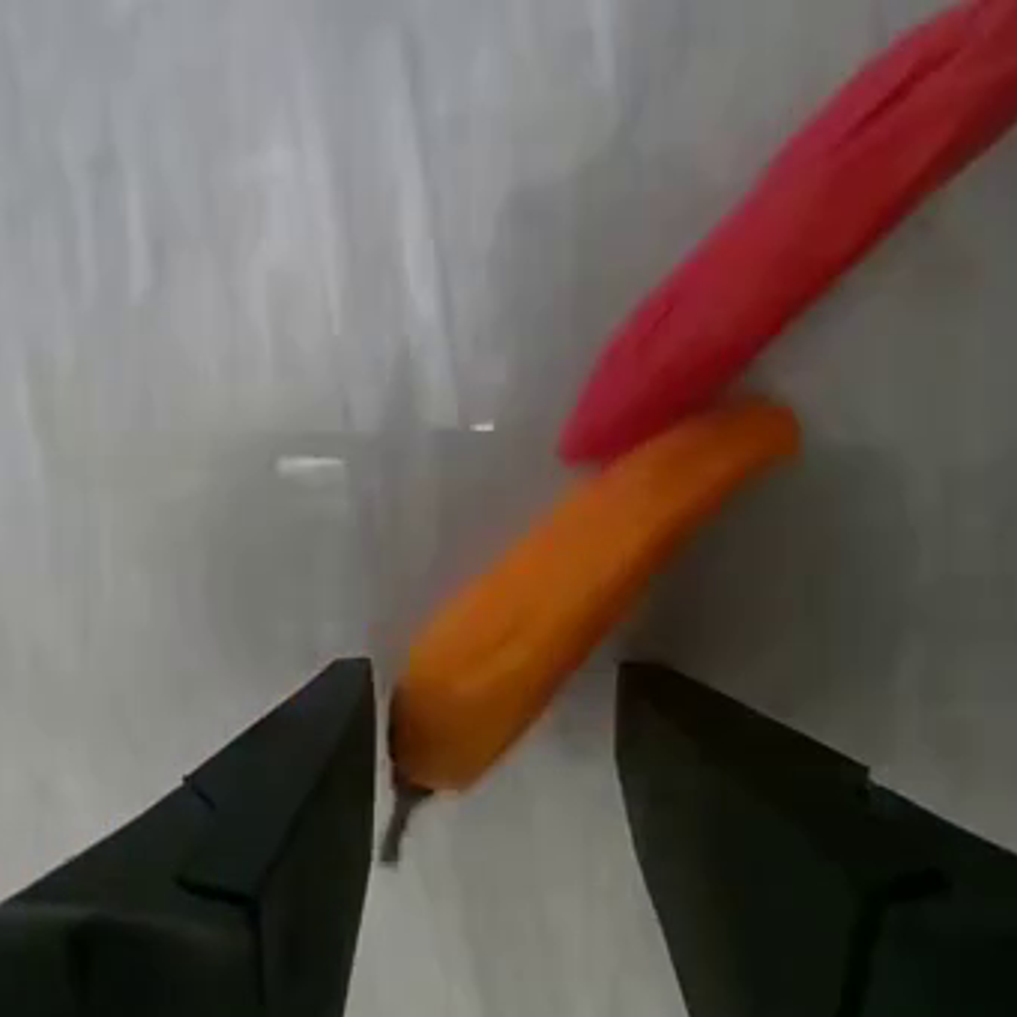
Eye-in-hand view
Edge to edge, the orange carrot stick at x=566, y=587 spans 1.3 centimetres.
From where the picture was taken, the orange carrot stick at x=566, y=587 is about 9.3 centimetres away.
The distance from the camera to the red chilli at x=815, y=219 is 8.3 centimetres.
